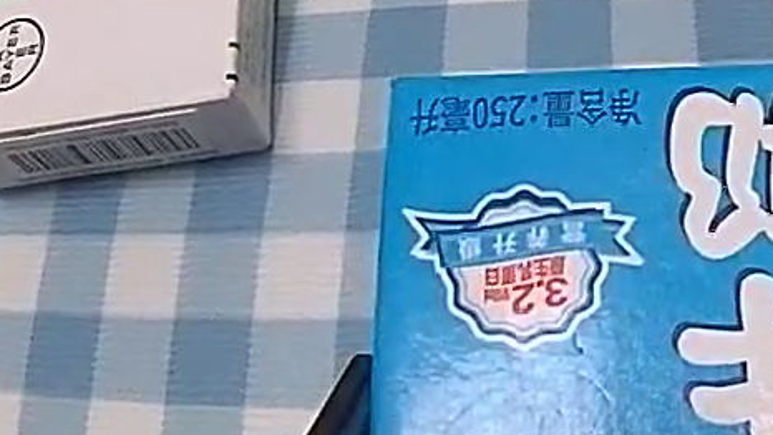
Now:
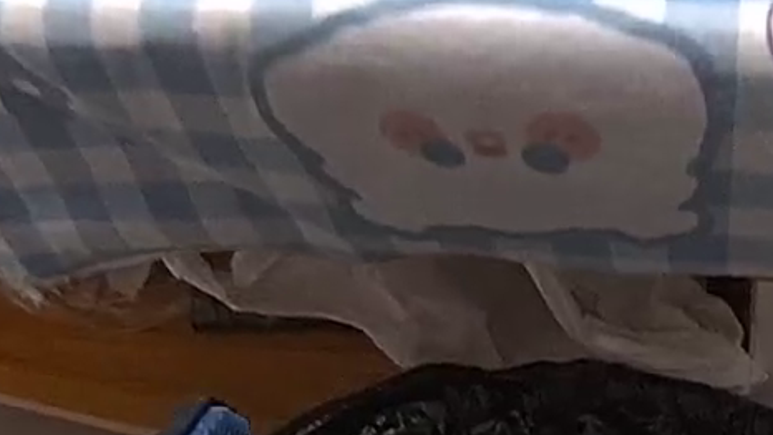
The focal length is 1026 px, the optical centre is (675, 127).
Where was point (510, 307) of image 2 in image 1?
out of view
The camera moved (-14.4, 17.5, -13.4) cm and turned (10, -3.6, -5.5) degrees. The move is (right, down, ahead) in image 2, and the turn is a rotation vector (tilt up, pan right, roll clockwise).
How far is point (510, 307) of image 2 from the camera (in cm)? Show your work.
Match in image 1: out of view, so can't triangulate
Estimated depth ≈ 39.6 cm
